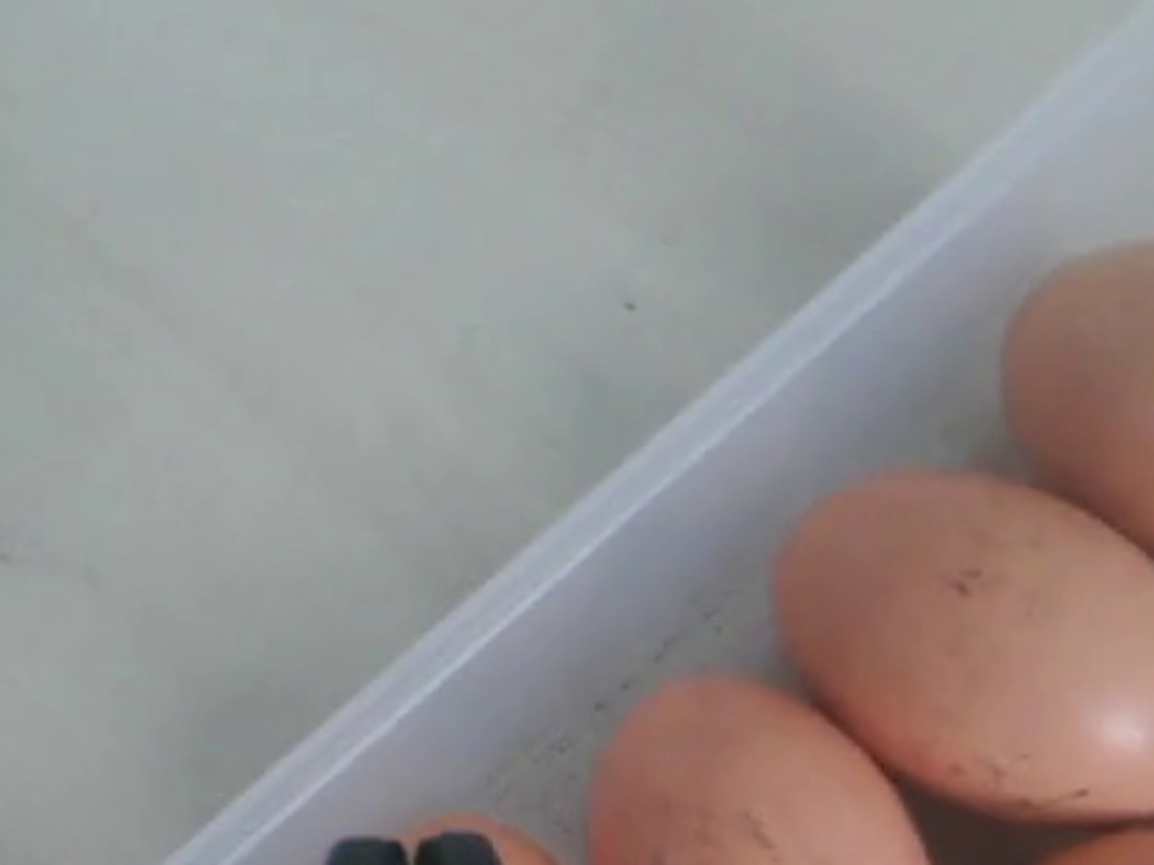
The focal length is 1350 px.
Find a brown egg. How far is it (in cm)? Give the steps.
Location: (976, 626)
Opposite edges: (926, 784), (1079, 512)
Size in pixels = sqrt((1079 - 926)**2 + (784 - 512)**2) = 312 px
Actual size ~ 3.9 cm
Distance = focal length * actual size / size in pixels = 1350 * 3.9 / 312 = 16.9 cm
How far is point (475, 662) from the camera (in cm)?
23.1
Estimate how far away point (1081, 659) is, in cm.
16.1
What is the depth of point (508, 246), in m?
0.256
